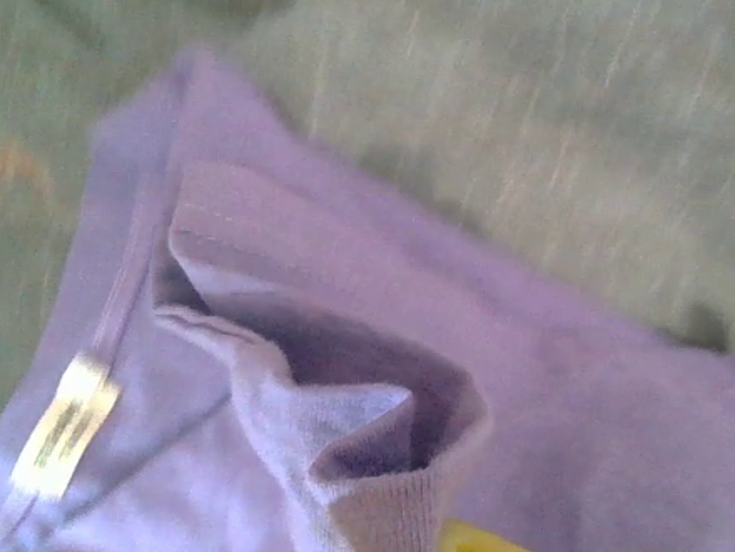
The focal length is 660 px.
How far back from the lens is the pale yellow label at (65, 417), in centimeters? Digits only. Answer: 20.7
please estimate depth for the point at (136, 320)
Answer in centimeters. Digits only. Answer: 20.3
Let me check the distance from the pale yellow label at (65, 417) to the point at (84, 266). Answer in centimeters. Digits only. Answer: 4.7
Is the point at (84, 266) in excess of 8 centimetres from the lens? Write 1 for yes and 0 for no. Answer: 1
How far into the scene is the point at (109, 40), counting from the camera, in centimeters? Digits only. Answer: 19.5
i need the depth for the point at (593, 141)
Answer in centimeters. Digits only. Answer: 19.4
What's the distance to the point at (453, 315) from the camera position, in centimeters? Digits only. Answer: 19.6
